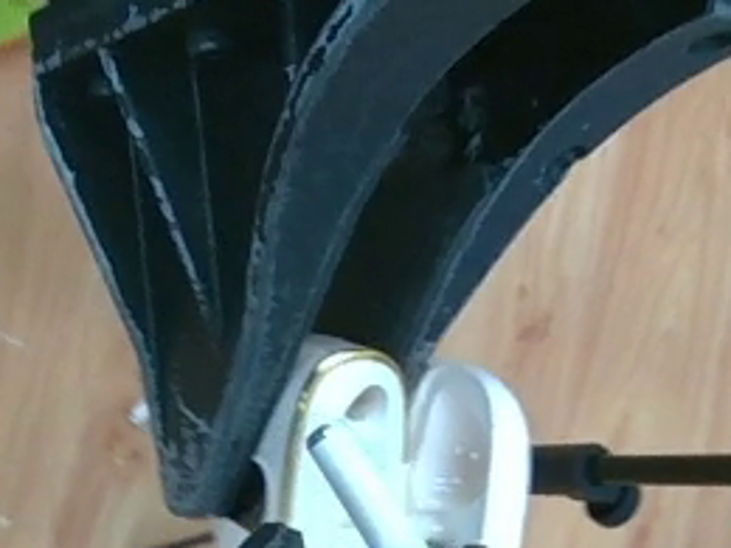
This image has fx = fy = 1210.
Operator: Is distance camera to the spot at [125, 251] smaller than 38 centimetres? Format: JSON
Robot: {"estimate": true}
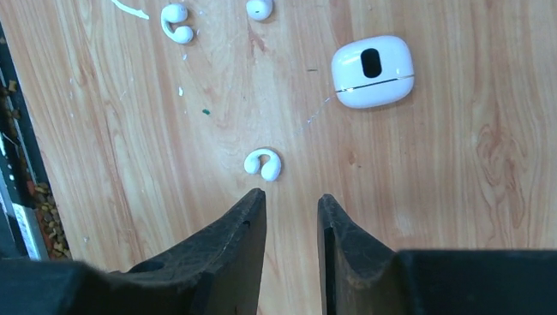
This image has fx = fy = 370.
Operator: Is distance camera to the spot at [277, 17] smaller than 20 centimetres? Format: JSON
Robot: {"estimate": false}
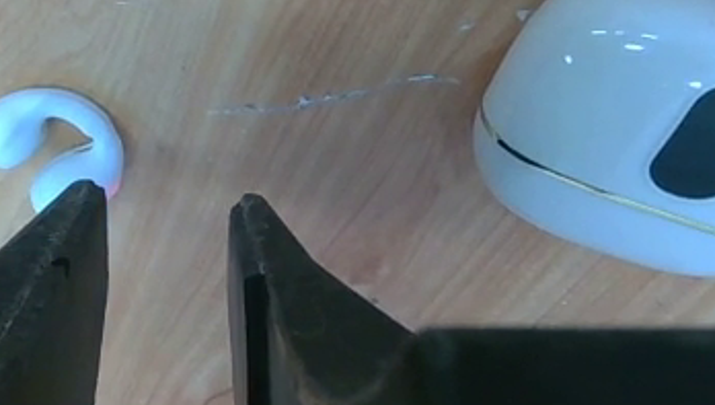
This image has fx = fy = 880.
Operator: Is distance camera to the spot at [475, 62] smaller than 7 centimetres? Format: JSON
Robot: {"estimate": false}
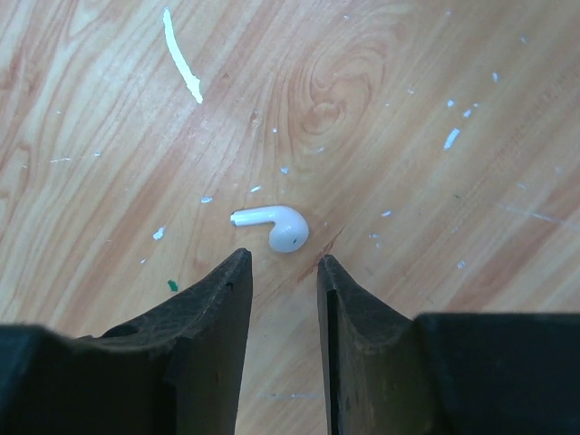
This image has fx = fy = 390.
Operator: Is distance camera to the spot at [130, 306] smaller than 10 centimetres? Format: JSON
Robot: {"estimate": false}
